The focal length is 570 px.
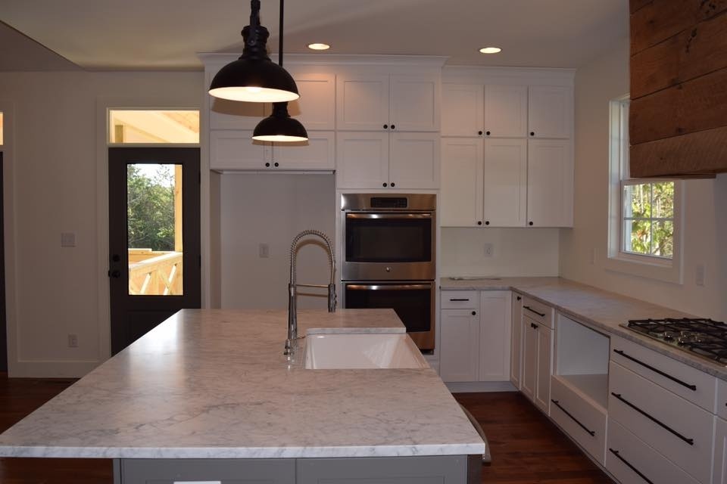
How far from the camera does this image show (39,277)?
4723 mm

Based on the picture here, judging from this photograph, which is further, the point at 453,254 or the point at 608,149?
the point at 453,254

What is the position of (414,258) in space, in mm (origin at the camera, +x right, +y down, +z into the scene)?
(376, 120, 4203)

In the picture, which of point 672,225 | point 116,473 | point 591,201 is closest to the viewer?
point 116,473

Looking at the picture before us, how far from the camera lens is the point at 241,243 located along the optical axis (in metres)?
4.78

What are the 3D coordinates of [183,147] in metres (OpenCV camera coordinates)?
(-1.45, -0.76, 4.59)

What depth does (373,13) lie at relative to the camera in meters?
3.23

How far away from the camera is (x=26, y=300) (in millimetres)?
4730

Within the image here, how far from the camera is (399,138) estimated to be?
13.8 ft

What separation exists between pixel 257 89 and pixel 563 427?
2.70 meters

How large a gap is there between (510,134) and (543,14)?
1.30 m

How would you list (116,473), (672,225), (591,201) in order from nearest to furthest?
(116,473) < (672,225) < (591,201)

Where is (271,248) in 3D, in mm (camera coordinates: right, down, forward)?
(-772, 54, 4793)

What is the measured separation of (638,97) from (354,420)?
2098mm

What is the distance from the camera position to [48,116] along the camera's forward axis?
4.65 meters

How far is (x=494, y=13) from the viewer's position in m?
3.21

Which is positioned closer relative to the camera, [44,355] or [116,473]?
[116,473]

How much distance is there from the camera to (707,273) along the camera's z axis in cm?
298

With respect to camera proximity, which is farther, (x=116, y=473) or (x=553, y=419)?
(x=553, y=419)

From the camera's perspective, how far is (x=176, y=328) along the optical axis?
8.27ft

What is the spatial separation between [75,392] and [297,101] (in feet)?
9.56

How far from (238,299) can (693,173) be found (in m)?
3.48

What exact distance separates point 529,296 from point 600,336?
54cm
